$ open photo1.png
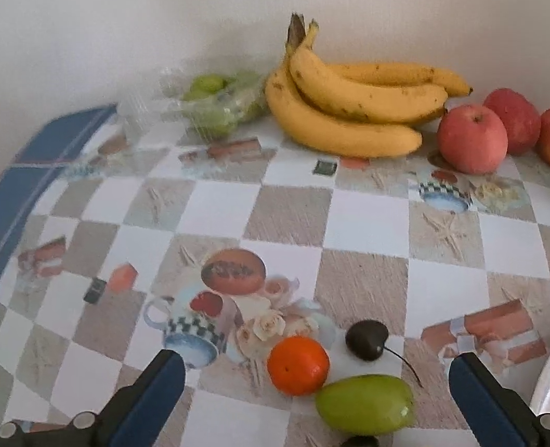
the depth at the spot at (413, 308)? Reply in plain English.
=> Measured from the camera, the spot at (413, 308) is 20.2 cm away.
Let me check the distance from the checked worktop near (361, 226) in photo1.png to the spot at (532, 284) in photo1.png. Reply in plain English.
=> From the checked worktop near (361, 226) in photo1.png to the spot at (532, 284) in photo1.png it is 15.5 cm.
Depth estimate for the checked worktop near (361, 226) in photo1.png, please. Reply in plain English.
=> The checked worktop near (361, 226) in photo1.png lies at roughly 25.0 cm from the camera.
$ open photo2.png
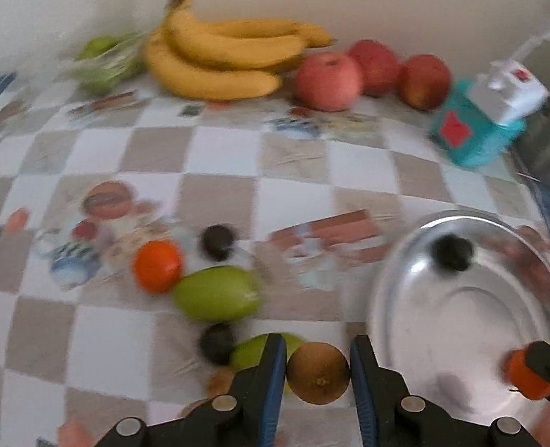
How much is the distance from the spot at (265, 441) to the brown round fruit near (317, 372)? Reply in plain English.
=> A string stretched from the spot at (265, 441) to the brown round fruit near (317, 372) would measure 4.6 cm.
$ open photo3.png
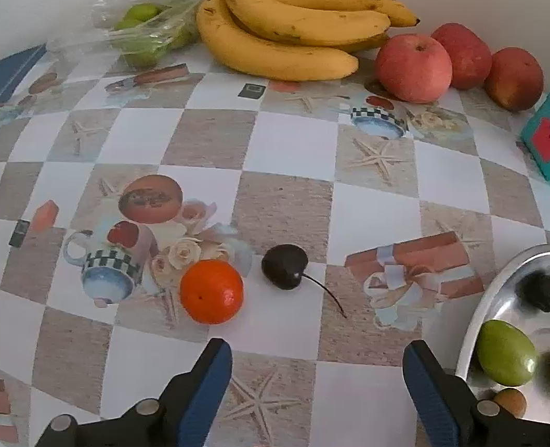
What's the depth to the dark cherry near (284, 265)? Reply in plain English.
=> The z-distance from the camera to the dark cherry near (284, 265) is 18.3 cm.
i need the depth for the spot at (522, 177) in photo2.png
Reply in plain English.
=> In camera coordinates, the spot at (522, 177) in photo2.png has a depth of 34.7 cm.
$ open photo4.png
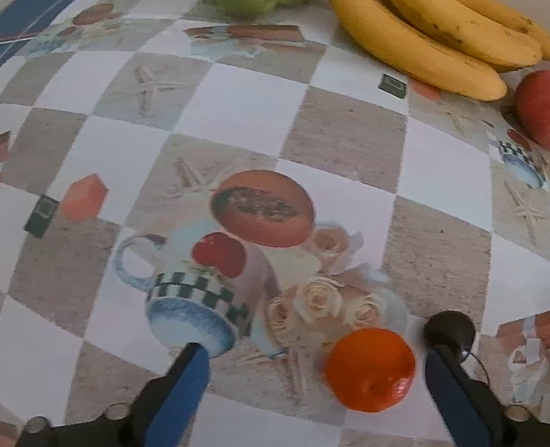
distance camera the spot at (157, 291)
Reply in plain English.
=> The photo places the spot at (157, 291) at a depth of 14.3 cm.
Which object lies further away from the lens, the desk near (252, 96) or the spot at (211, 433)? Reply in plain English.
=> Comparing the spot at (211, 433) and the desk near (252, 96), the more distant object is the desk near (252, 96).
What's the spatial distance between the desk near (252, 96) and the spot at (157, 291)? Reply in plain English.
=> The distance separating the desk near (252, 96) and the spot at (157, 291) is roughly 12.6 cm.
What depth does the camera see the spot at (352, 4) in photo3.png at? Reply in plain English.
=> The depth of the spot at (352, 4) in photo3.png is 25.7 cm.
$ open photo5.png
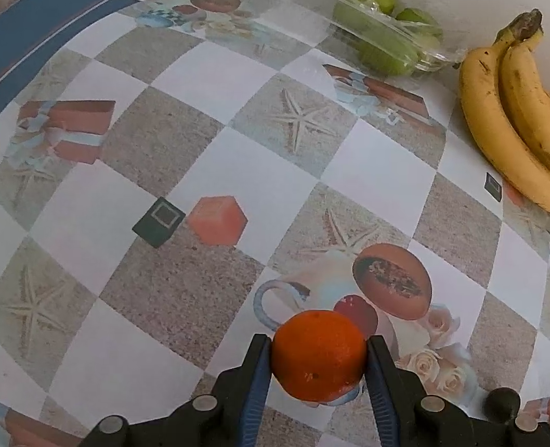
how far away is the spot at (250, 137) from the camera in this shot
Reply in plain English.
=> The range from the camera to the spot at (250, 137) is 19.0 cm.
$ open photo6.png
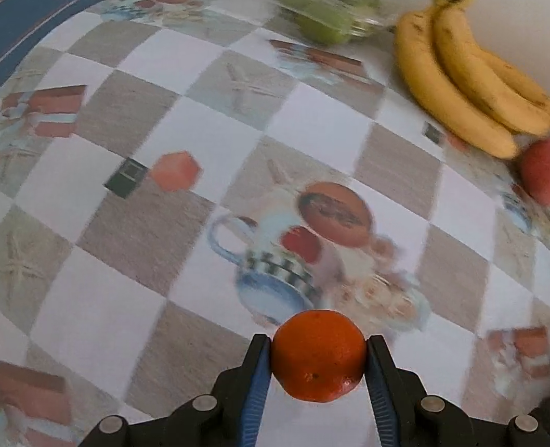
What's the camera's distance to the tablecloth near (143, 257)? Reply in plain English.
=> The camera is separated from the tablecloth near (143, 257) by 16.7 cm.
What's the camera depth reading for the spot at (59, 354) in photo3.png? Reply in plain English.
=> In camera coordinates, the spot at (59, 354) in photo3.png has a depth of 17.2 cm.
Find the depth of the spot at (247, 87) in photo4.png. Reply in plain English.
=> The spot at (247, 87) in photo4.png appears at a camera distance of 19.1 cm.
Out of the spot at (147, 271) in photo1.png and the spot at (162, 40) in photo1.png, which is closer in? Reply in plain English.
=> Out of the spot at (147, 271) in photo1.png and the spot at (162, 40) in photo1.png, closest to the camera is the spot at (147, 271) in photo1.png.
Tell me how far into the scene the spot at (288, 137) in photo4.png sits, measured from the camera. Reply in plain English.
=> Relative to the camera, the spot at (288, 137) in photo4.png sits at a depth of 17.7 cm.
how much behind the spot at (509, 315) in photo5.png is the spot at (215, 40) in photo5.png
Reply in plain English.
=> Relative to the camera, the spot at (215, 40) in photo5.png is deeper than the spot at (509, 315) in photo5.png by 5.1 cm.
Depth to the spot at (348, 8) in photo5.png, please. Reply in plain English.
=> Measured from the camera, the spot at (348, 8) in photo5.png is 20.4 cm away.
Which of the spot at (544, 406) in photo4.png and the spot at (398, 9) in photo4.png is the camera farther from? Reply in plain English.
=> Seen from the camera, of the spot at (544, 406) in photo4.png and the spot at (398, 9) in photo4.png the further one is the spot at (398, 9) in photo4.png.
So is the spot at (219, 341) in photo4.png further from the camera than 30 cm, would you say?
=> no
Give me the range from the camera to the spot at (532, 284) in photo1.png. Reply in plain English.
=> The z-distance from the camera to the spot at (532, 284) in photo1.png is 19.2 cm.
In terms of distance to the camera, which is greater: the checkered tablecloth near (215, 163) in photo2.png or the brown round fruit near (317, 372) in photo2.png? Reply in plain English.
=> Looking at the checkered tablecloth near (215, 163) in photo2.png and the brown round fruit near (317, 372) in photo2.png, the one further back is the checkered tablecloth.
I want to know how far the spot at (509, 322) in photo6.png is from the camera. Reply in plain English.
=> The distance between the lens and the spot at (509, 322) in photo6.png is 19.6 cm.
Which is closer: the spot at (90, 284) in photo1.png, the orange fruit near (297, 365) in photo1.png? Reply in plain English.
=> The spot at (90, 284) in photo1.png and the orange fruit near (297, 365) in photo1.png differ in depth, and the closer of them is the orange fruit near (297, 365) in photo1.png.
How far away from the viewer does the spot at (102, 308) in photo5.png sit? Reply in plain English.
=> The spot at (102, 308) in photo5.png has a depth from the camera of 14.1 cm.
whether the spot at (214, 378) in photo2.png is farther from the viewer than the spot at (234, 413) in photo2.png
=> yes
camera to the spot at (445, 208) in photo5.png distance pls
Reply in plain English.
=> The photo places the spot at (445, 208) in photo5.png at a depth of 19.4 cm.
